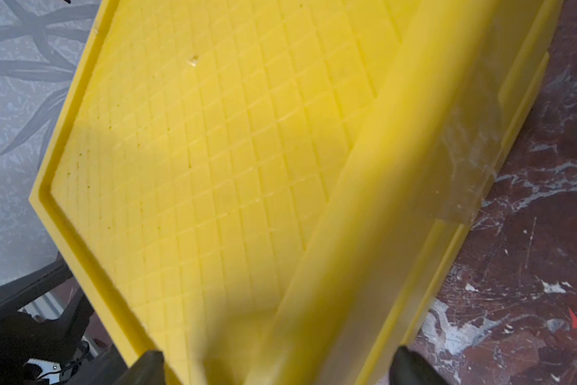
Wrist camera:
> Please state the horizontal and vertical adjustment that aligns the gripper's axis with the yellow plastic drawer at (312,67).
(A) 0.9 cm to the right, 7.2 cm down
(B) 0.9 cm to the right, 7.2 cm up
B
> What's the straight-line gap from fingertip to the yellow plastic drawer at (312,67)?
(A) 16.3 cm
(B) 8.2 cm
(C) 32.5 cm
B
